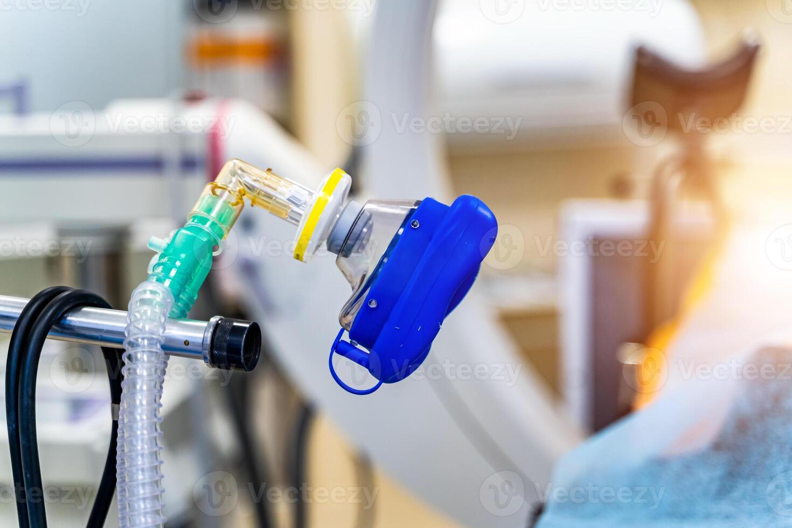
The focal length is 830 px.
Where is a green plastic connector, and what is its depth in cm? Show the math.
Position in the image: (194, 251)
Opposite edges: (168, 315), (221, 195)
Span in pixels = √((221 − 168)² + (315 − 195)²) = 131 px
Real span ≈ 7.5 cm
Distance = focal length × real span ÷ span in pixels = 830 × 7.5 ÷ 131 = 47.5 cm
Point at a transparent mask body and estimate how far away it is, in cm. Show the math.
Position in the image: (370, 248)
Opposite edges: (339, 322), (393, 200)
Span in pixels = √((393 − 339)² + (322 − 200)²) = 133 px
Real span ≈ 7.8 cm
Distance = focal length × real span ÷ span in pixels = 830 × 7.8 ÷ 133 = 48.7 cm
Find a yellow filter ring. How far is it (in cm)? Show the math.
Position in the image: (321, 214)
Opposite edges: (298, 259), (343, 171)
Span in pixels = √((343 − 298)² + (259 − 171)²) = 99 px
Real span ≈ 5.5 cm
Distance = focal length × real span ÷ span in pixels = 830 × 5.5 ÷ 99 = 46.1 cm
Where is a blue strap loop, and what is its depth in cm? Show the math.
Position in the image: (339, 379)
Opposite edges: (331, 347), (362, 395)
Span in pixels = √((362 − 331)² + (395 − 347)²) = 57 px
Real span ≈ 3.2 cm
Distance = focal length × real span ÷ span in pixels = 830 × 3.2 ÷ 57 = 46.6 cm
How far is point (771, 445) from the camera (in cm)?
62.3
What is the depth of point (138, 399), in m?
0.434
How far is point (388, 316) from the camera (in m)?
0.460
